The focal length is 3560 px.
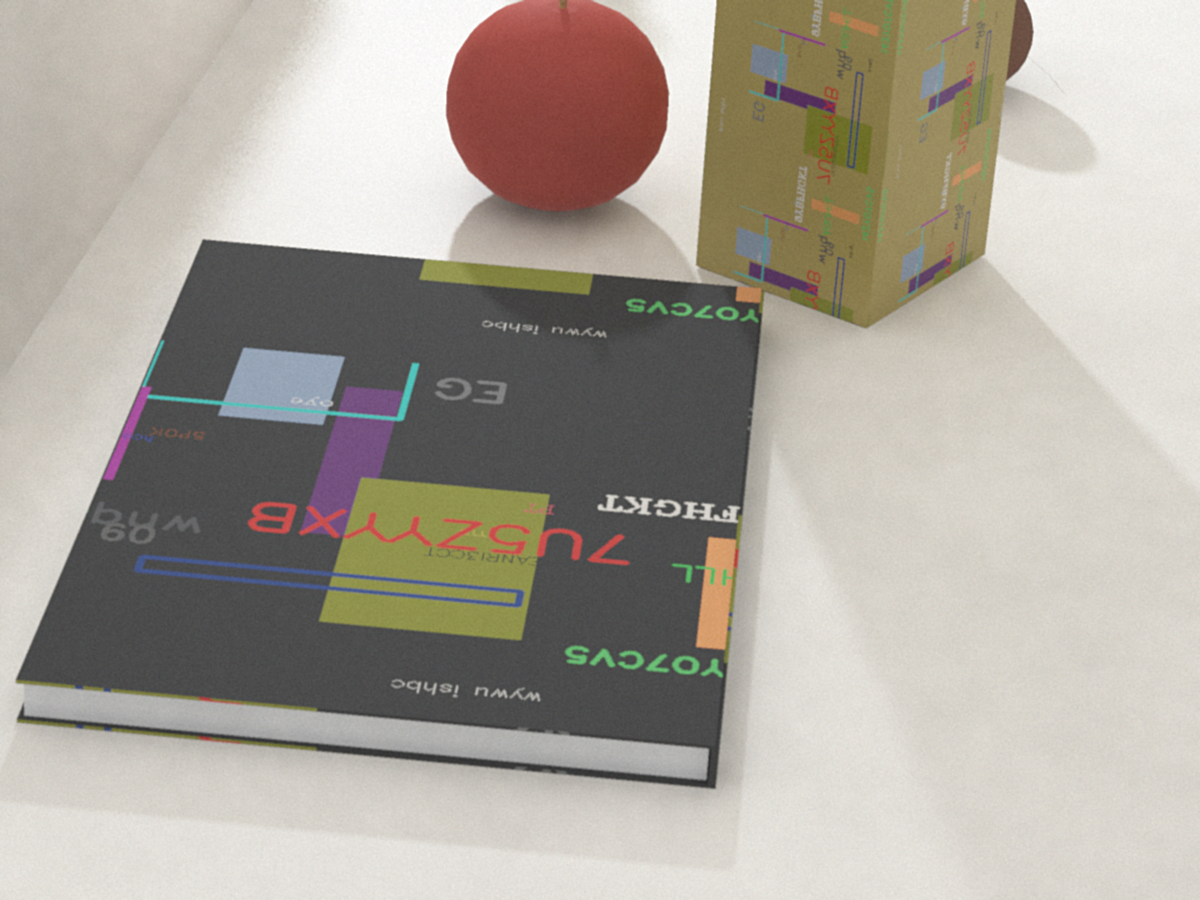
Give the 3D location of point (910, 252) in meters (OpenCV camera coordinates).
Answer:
(0.093, -0.059, 1.067)

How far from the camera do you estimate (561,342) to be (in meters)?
1.016

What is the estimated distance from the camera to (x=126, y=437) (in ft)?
3.127

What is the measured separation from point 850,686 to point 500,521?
104 millimetres

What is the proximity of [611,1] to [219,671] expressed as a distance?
48.4 cm

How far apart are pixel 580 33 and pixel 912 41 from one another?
11.6 cm

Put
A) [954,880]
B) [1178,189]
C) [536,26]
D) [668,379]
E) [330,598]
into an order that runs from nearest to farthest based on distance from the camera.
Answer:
1. [954,880]
2. [330,598]
3. [668,379]
4. [536,26]
5. [1178,189]

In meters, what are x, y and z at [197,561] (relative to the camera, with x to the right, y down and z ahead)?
(-0.102, 0.028, 0.899)

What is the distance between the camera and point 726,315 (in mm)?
1037

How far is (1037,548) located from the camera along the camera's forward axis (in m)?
0.954

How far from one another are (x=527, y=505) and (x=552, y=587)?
0.136ft

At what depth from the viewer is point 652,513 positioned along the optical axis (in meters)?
0.934

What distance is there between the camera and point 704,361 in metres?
1.011

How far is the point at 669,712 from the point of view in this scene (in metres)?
0.851

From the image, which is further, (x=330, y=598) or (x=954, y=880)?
(x=330, y=598)

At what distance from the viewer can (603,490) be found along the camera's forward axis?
0.943 metres

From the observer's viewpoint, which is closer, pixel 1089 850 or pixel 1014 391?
pixel 1089 850
